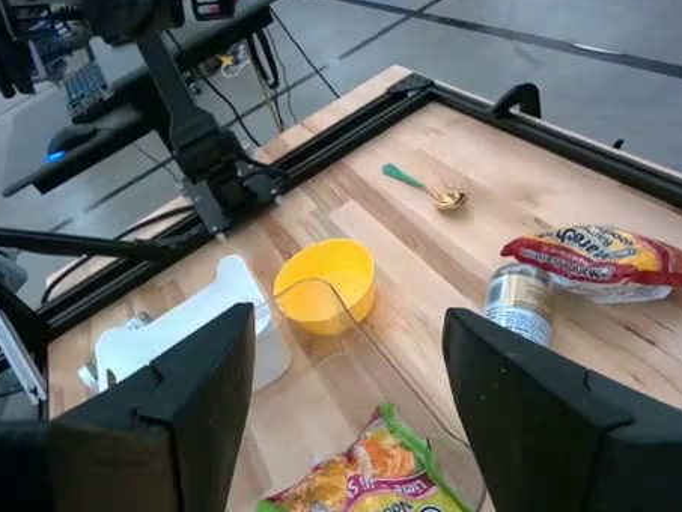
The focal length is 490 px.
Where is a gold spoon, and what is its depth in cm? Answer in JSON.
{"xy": [450, 198], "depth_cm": 61.8}
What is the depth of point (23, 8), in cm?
36.0
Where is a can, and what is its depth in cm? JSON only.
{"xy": [518, 307], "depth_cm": 42.4}
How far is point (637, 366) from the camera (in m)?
0.408
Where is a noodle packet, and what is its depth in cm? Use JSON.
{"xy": [608, 264], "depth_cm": 40.3}
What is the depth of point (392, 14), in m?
3.401
